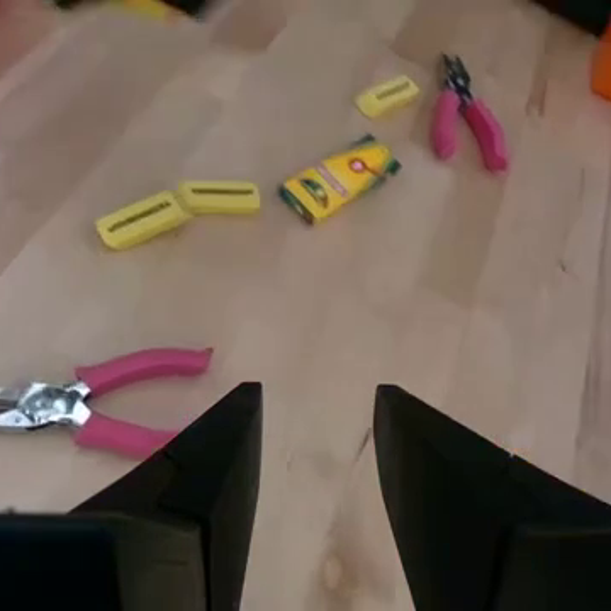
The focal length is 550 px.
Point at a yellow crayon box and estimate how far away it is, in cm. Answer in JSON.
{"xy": [355, 170], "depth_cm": 41.9}
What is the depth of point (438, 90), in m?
0.508
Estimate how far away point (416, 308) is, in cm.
39.0
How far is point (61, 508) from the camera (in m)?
0.278
